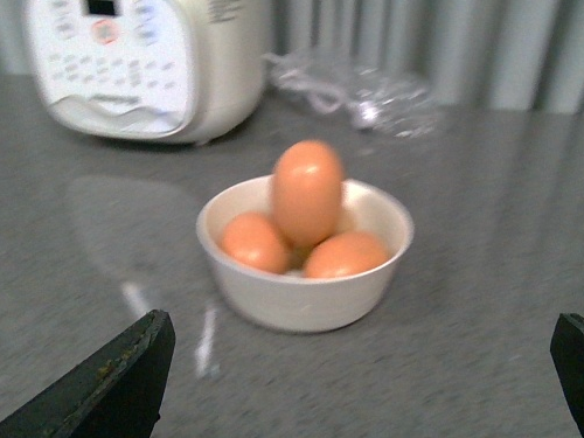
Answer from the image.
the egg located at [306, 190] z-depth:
24.9 cm
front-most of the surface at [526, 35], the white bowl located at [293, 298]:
The white bowl located at [293, 298]
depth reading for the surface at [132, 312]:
26.4 cm
